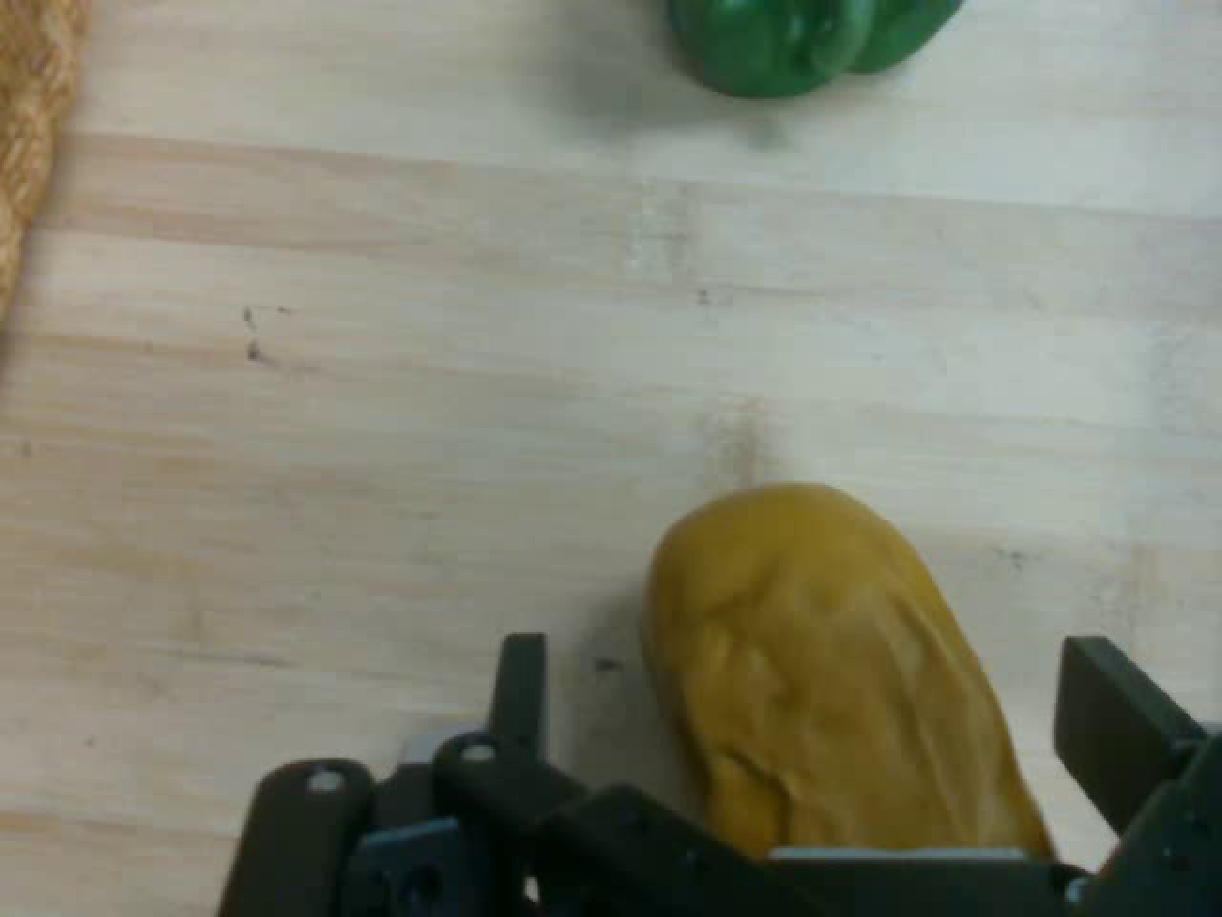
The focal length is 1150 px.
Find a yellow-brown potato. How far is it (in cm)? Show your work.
Position in the image: (821, 677)
Edge pixels: (693, 748), (969, 645)
Span in pixels = √((969 − 693)² + (748 − 645)²) = 295 px
Real span ≈ 4.4 cm
Distance = focal length × real span ÷ span in pixels = 1150 × 4.4 ÷ 295 = 17.2 cm
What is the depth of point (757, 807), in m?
0.163
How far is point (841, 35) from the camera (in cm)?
22.9
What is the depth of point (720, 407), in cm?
23.2
